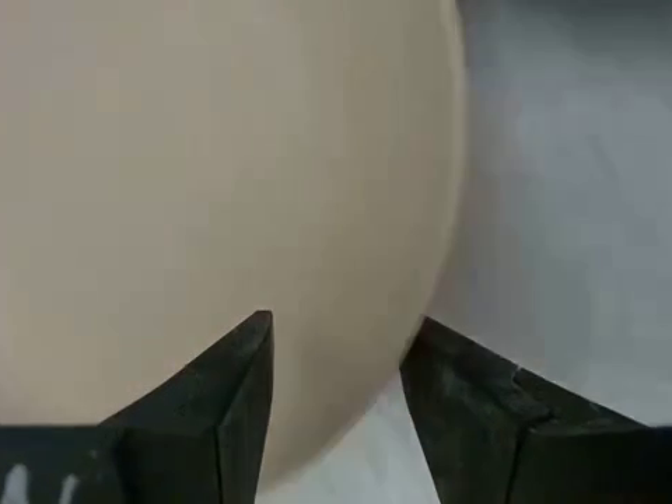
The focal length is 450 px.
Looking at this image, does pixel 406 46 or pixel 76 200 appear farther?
pixel 76 200

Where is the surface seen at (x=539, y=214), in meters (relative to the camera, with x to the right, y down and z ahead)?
(0.047, -0.009, 0.108)

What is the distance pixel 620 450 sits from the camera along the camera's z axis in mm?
45

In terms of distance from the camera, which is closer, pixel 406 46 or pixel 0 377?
pixel 406 46

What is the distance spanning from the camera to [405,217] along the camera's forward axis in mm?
102

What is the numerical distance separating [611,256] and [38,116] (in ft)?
0.55

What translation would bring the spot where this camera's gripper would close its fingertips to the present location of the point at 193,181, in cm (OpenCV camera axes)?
(-4.3, -4.0, 1.8)

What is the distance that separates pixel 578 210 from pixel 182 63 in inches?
4.26

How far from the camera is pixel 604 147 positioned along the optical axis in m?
0.10

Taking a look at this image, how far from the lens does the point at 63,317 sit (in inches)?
5.74

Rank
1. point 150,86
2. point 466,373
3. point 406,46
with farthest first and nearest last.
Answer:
point 150,86 > point 406,46 > point 466,373

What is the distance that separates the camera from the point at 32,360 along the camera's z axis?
149 millimetres

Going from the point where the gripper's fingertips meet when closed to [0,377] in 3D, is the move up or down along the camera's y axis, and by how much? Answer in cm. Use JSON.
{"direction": "down", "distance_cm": 2.4}

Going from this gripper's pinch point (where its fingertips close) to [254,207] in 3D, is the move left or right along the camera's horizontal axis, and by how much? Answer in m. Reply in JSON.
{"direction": "left", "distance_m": 0.024}

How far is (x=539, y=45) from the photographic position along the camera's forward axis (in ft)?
0.35

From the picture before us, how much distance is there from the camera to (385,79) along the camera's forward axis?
10.1cm

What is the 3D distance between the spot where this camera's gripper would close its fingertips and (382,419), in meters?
0.03

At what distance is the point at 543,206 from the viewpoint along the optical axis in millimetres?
108

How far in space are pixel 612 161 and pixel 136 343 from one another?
0.14 m

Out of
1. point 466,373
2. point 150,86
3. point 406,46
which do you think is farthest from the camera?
point 150,86

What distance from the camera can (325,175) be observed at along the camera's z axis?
4.49 inches

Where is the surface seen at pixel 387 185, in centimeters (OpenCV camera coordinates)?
(1.1, -1.5, 10.4)

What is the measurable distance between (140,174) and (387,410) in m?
0.10

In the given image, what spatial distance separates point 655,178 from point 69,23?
0.16 metres

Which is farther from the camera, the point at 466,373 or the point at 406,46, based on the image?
the point at 406,46

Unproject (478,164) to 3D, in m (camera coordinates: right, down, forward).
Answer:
(0.034, -0.021, 0.112)

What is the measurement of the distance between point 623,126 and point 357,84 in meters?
0.06
